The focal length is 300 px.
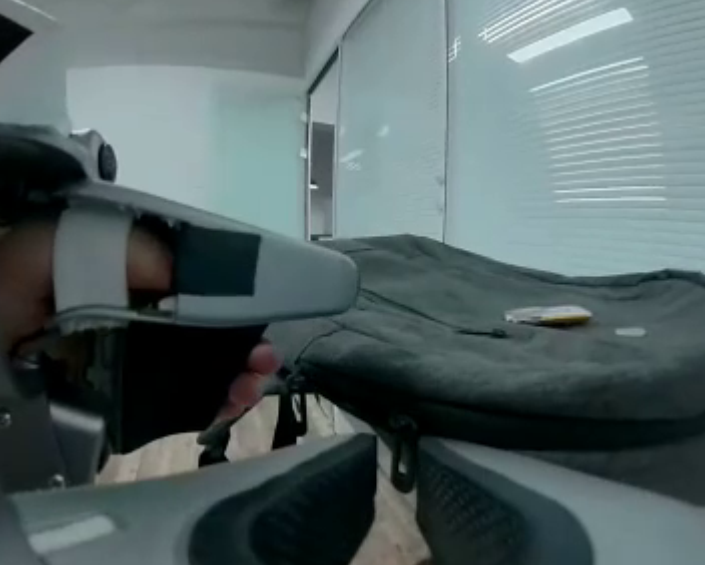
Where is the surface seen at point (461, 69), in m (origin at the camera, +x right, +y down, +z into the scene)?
(0.349, -0.733, 0.858)

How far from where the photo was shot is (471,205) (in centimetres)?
88.5

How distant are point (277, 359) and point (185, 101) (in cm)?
316.2

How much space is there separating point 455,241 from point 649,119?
65.9cm

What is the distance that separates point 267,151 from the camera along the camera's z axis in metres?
2.686

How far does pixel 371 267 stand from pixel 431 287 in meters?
0.068

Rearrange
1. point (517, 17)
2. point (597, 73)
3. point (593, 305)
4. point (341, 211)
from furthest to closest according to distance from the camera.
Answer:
1. point (341, 211)
2. point (517, 17)
3. point (597, 73)
4. point (593, 305)

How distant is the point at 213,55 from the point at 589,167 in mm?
3227

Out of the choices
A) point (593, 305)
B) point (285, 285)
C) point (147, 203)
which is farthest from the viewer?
point (593, 305)

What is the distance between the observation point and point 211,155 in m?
2.519

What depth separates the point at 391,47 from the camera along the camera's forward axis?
1.262m

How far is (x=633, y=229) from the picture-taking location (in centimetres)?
45.2

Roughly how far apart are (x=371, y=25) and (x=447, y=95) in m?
0.995

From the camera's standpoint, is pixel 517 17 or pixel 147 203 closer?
pixel 147 203

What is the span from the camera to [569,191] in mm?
583

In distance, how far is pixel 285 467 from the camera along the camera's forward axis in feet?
0.253

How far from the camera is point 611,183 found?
0.486 m

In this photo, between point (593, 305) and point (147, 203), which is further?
point (593, 305)

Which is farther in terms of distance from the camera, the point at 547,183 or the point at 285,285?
the point at 547,183

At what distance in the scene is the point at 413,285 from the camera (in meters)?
0.282

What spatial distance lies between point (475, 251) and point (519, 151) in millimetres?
328

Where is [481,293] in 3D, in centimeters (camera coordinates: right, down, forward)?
(13.0, 1.1, 28.6)

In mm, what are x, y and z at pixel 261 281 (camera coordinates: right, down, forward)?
(-28, 0, 92)
